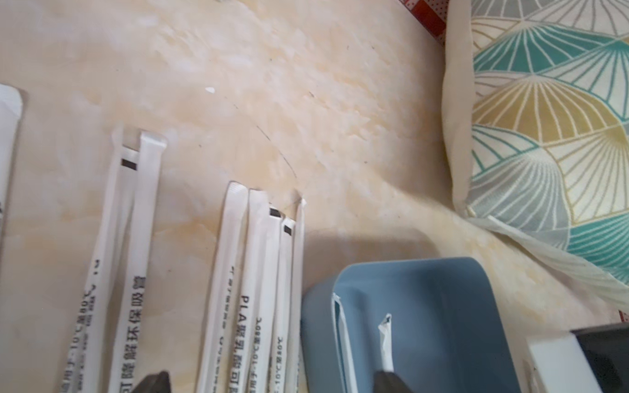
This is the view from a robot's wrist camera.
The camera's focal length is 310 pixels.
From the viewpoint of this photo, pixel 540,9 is 34 cm away.
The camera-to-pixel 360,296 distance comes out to 24 cm.
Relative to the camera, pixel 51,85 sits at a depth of 15 cm.
